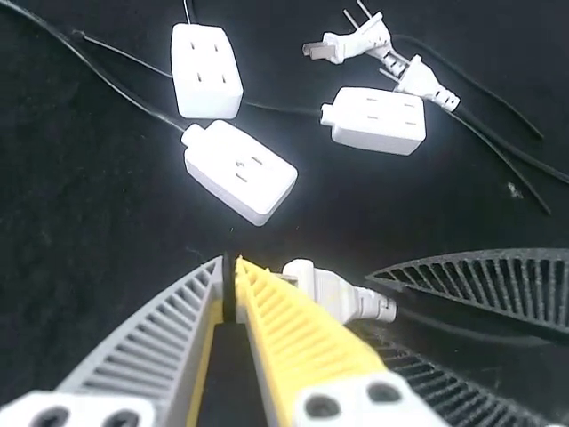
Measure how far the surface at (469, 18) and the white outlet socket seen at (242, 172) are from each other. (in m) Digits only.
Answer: 0.222
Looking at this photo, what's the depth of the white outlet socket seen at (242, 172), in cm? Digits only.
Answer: 18.3
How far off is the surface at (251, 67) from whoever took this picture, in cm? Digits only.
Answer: 22.9
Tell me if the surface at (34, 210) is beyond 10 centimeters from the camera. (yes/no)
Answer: Yes
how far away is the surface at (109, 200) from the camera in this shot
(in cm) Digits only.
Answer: 18.4
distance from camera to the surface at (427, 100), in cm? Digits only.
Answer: 25.0
